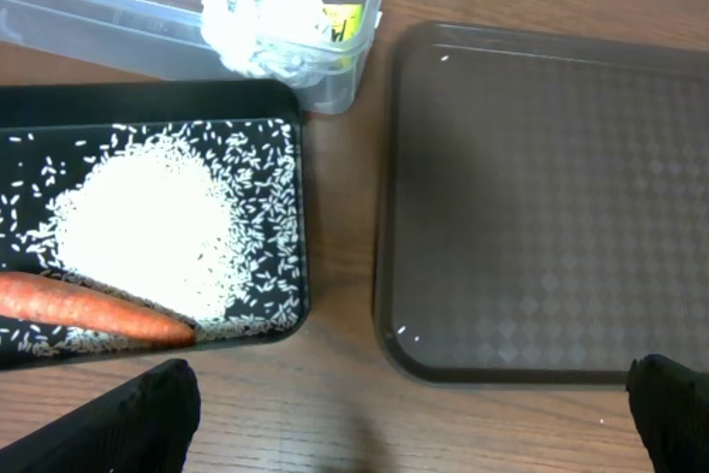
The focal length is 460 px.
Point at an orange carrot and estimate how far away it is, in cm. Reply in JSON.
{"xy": [26, 296], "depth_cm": 28.5}
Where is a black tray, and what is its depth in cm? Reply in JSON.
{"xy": [616, 220], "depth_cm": 37.7}
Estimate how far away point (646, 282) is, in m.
0.363
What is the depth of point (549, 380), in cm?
32.9
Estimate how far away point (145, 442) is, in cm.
7.8
